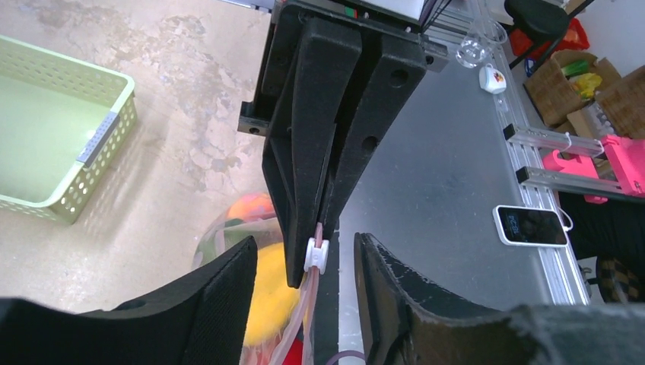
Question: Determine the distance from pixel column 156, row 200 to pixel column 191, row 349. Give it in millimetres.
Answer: The distance is about 459 mm.

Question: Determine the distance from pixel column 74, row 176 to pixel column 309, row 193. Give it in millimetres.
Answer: The distance is about 361 mm.

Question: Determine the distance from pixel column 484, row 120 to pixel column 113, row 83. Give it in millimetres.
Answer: The distance is about 728 mm.

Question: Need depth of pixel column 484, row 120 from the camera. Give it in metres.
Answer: 0.750 m, roughly.

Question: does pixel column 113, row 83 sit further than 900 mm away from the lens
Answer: no

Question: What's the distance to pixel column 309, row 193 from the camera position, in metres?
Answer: Its depth is about 0.150 m.

